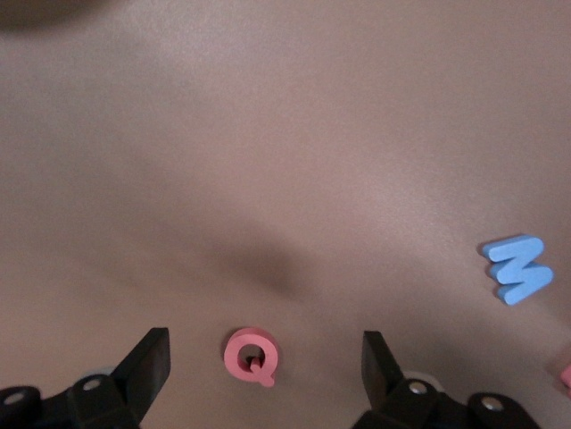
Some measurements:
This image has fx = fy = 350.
**Question:** Please report the distance between the lens and the point at (x=554, y=258). Answer in m.
**Answer:** 0.208 m.

**Question:** The point at (x=470, y=298) — depth? Answer in m.
**Answer:** 0.212 m.

**Question:** Please report the distance between the lens and the point at (x=400, y=311). Answer in m.
**Answer:** 0.213 m.

